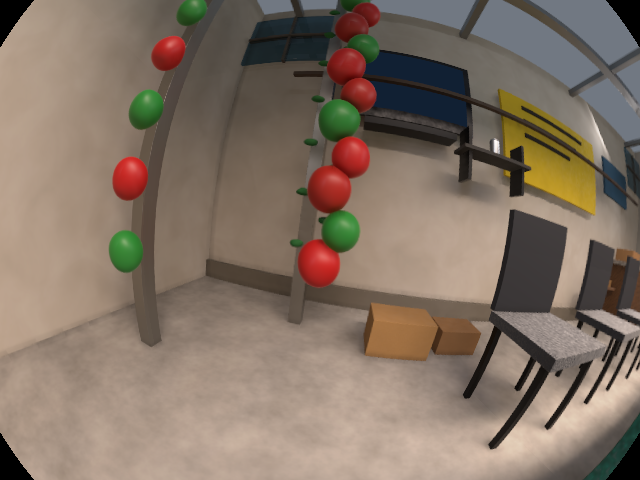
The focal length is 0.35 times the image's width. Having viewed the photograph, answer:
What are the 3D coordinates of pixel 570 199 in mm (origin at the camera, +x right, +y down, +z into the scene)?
(2883, -466, 1386)

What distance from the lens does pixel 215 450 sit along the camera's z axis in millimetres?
447

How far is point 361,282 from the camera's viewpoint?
196.3 centimetres

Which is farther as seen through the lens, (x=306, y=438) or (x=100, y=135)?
(x=100, y=135)

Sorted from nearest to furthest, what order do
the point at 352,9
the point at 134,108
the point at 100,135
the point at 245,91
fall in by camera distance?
the point at 134,108
the point at 100,135
the point at 352,9
the point at 245,91

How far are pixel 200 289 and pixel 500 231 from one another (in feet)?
9.46

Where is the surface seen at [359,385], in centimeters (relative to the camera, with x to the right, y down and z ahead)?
(19.3, 71.2, 93.1)

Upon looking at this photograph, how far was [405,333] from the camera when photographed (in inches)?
45.55

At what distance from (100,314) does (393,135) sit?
2661mm

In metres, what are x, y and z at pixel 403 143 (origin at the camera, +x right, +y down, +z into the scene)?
(0.748, -0.865, 1.795)

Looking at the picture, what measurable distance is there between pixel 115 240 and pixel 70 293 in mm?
679

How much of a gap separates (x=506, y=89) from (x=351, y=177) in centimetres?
238.9

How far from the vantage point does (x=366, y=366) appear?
1.10 m

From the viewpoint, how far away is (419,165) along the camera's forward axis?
5.882ft

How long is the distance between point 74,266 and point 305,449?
1451mm

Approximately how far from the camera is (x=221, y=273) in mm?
2116

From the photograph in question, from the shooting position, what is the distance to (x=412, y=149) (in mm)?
1788

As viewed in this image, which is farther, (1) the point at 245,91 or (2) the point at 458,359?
(1) the point at 245,91

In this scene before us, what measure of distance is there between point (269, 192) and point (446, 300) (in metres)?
1.95

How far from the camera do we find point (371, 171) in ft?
6.12

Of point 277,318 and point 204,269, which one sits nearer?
point 277,318

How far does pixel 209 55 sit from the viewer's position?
1.37 meters

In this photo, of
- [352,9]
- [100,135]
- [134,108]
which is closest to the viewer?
[134,108]
